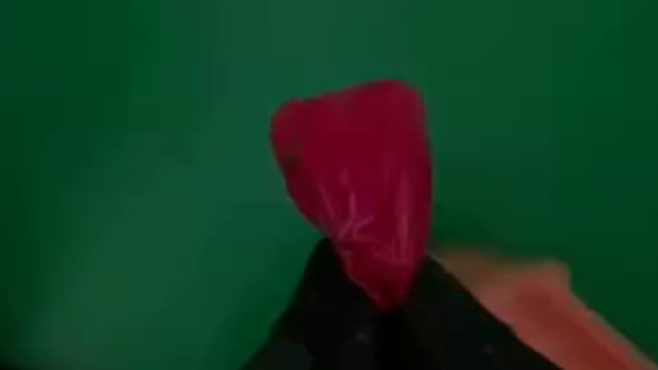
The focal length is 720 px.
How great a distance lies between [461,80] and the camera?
0.308m

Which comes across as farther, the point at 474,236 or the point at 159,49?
the point at 474,236

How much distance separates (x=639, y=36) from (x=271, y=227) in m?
0.194

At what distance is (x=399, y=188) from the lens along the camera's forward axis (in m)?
0.097

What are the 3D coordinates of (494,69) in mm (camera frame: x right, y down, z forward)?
(72, -51, 312)

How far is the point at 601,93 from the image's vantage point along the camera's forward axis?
13.09 inches

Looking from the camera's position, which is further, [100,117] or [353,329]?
[100,117]

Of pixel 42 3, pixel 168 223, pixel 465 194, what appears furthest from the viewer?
pixel 465 194

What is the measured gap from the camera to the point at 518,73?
31.6cm

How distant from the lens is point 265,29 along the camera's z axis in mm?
276

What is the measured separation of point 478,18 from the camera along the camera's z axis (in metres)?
0.305

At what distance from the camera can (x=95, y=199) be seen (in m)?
0.268

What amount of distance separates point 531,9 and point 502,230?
0.099m

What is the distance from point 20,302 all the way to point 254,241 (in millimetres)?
92

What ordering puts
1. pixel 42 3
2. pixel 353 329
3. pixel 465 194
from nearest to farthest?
1. pixel 353 329
2. pixel 42 3
3. pixel 465 194

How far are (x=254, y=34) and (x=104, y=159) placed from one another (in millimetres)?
75

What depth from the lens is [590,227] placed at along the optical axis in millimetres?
345

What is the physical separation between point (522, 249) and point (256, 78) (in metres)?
0.150

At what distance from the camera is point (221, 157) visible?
28.1cm

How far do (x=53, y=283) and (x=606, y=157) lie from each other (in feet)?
0.824

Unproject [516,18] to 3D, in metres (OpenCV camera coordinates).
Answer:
(0.082, -0.073, 0.311)

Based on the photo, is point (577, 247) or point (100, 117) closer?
point (100, 117)

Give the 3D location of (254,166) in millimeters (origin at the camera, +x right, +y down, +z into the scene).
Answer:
(-30, -8, 286)
